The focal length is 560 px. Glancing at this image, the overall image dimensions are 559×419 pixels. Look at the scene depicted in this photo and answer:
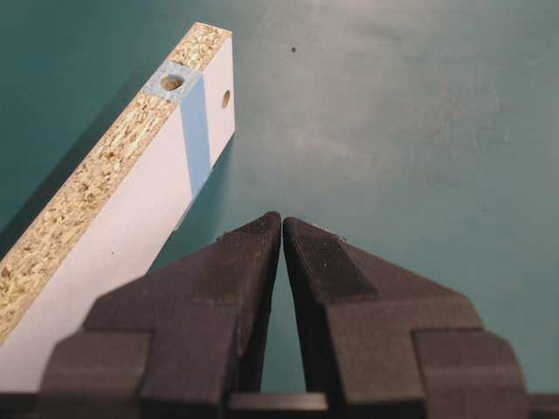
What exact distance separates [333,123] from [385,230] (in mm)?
58

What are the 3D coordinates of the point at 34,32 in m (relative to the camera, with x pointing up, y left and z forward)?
(0.083, 0.112, 0.264)

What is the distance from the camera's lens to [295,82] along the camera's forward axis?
0.254m

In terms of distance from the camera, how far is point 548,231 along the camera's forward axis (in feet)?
0.688

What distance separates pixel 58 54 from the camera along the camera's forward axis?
257mm

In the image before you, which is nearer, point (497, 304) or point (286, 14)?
point (497, 304)

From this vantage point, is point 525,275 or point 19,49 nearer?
point 525,275

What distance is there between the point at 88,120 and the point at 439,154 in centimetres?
14.7

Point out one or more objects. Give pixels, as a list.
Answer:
- board (113, 228)

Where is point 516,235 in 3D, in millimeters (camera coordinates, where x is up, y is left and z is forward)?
(-11, -93, 208)

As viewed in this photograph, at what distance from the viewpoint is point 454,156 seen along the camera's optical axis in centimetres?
23.1

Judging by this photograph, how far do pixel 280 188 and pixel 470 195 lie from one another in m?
0.075

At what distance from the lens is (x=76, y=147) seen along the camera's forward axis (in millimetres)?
222

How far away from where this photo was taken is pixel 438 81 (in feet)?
0.847

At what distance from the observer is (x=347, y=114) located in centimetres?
24.4

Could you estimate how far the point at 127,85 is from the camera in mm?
246

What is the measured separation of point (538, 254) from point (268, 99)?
0.126 m
